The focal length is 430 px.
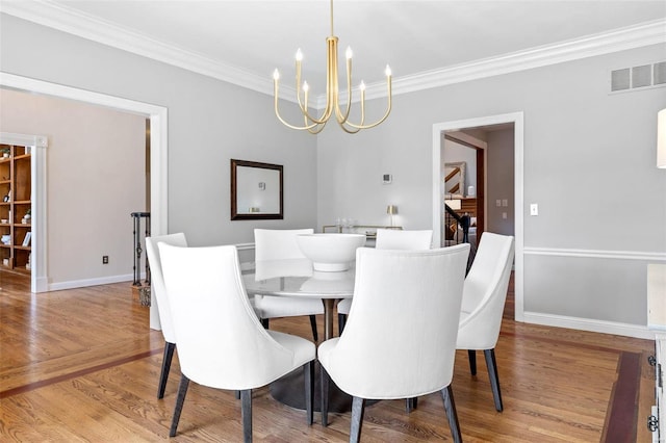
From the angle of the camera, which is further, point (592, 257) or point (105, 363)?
point (592, 257)

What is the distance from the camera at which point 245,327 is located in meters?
1.75

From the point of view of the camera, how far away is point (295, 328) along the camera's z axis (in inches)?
154

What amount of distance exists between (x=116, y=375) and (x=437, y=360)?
2150 mm

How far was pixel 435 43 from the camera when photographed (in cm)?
376

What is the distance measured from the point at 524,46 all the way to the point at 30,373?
4.57m

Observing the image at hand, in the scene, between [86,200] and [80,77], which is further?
[86,200]

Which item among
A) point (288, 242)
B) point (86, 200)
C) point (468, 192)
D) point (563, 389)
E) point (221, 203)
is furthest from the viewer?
point (468, 192)

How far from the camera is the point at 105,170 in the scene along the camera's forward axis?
20.9 ft

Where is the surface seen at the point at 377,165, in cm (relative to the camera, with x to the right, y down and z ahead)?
(51, -65, 504)

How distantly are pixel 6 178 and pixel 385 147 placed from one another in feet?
21.2

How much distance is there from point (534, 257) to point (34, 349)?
425 centimetres

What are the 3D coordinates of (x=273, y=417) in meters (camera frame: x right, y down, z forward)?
(-0.31, 1.02, 2.25)

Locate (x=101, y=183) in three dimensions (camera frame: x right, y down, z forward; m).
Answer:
(-3.37, -0.55, 6.32)

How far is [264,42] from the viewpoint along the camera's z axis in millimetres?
3717

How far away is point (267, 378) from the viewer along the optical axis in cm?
182

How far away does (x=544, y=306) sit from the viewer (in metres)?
4.00

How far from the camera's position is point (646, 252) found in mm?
3533

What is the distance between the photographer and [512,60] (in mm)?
4062

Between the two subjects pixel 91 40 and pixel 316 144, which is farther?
pixel 316 144

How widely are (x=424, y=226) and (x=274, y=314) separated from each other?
243 centimetres

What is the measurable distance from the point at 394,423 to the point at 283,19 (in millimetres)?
2845

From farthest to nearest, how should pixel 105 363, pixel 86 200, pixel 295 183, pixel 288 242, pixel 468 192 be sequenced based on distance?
pixel 468 192 → pixel 86 200 → pixel 295 183 → pixel 288 242 → pixel 105 363
